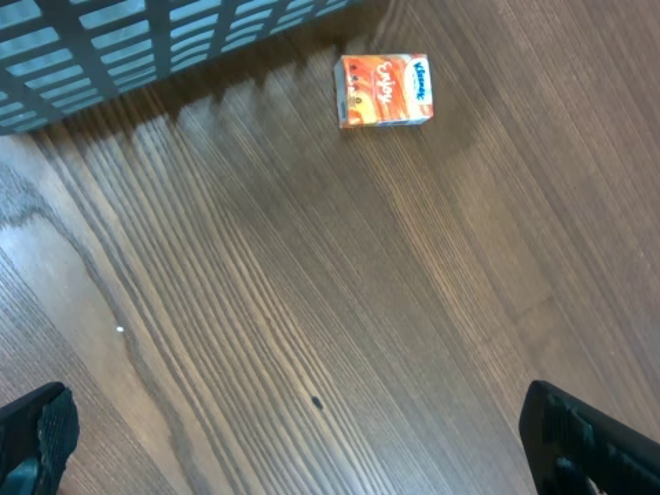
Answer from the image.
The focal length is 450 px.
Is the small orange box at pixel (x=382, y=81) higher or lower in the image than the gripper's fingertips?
higher

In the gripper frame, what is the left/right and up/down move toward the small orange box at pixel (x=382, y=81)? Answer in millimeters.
65 millimeters right; 37 millimeters up

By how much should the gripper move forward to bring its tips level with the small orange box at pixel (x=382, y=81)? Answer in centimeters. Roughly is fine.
30 centimeters

